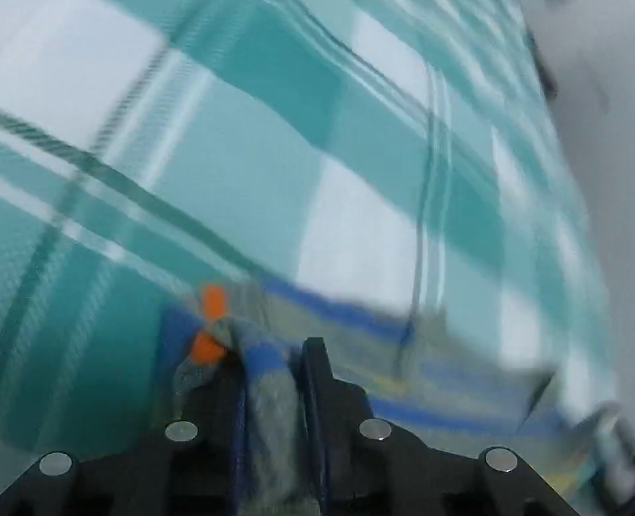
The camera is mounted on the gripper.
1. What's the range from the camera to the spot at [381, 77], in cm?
27.3 cm
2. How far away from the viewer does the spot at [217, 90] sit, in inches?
6.9 in
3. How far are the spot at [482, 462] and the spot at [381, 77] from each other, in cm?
26.3 cm
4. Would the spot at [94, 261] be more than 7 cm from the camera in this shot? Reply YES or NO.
YES
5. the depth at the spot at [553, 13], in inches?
52.3 in
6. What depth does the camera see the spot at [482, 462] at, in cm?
7.1 cm
